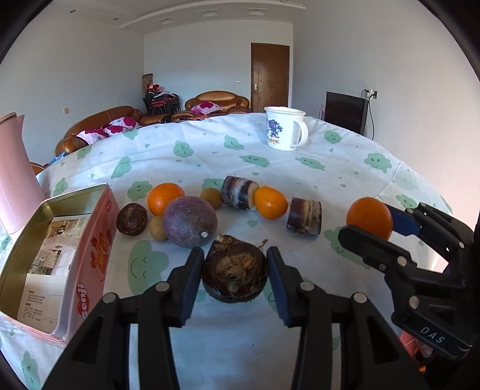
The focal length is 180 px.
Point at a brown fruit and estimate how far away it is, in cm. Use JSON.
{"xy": [235, 274], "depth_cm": 9.8}
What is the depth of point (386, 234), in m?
0.091
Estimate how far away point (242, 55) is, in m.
3.068
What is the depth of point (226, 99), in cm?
330.0
